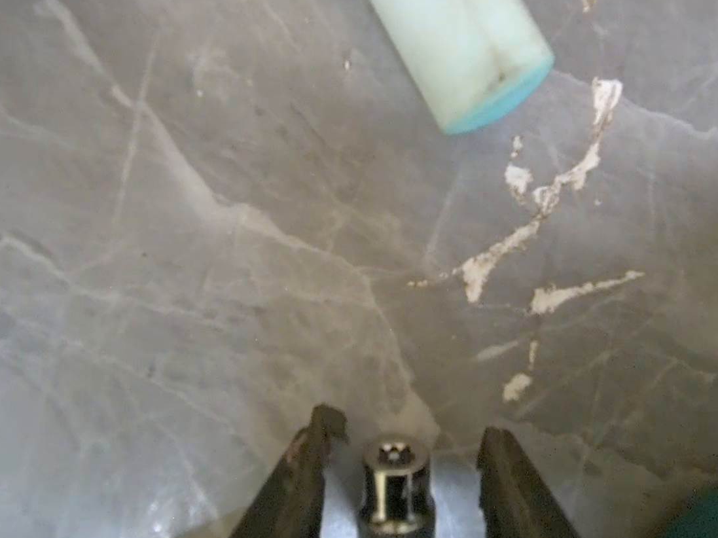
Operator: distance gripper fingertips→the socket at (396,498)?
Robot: Approximately 0.4 inches.
